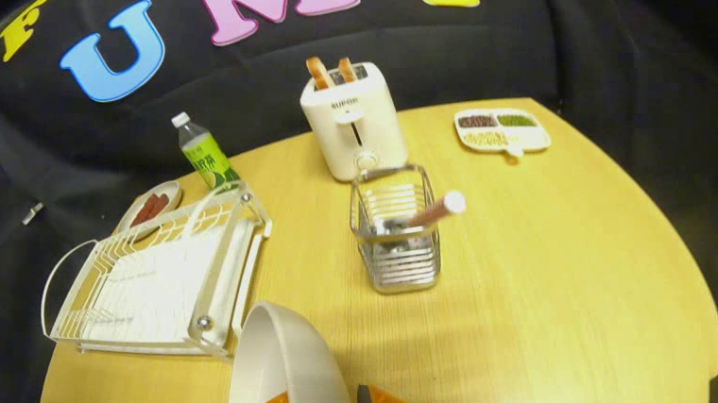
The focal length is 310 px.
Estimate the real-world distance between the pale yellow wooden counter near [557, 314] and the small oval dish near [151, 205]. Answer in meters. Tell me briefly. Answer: Around 0.787m.
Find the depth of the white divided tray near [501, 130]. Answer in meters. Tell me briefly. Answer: It's roughly 0.451m from the lens.
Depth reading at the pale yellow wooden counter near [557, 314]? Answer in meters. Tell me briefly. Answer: Roughly 0.217m.
